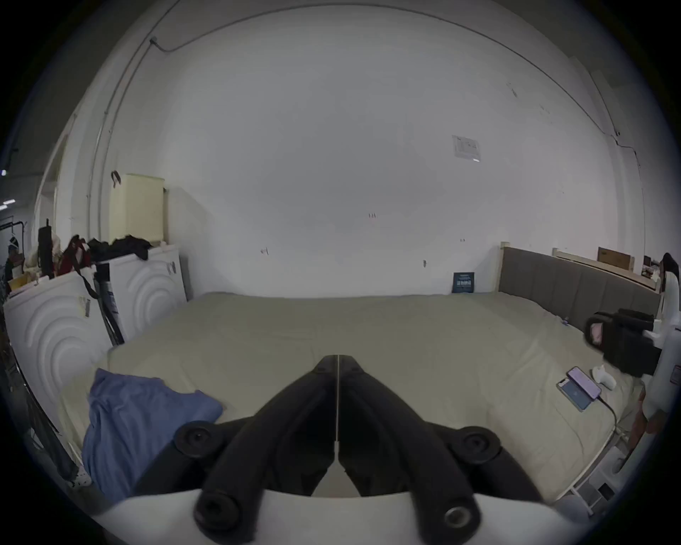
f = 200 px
Could you estimate how far the surface at (387,243) is from the camera in inches? Tell me briefly. Close to 45.2 in.
Could you estimate how far the surface at (215,297) is from the camera in inches? Tell me briefly. Close to 42.0 in.
Could you estimate how far the surface at (210,245) is from the camera in inches? Tell me briefly. Close to 45.0 in.
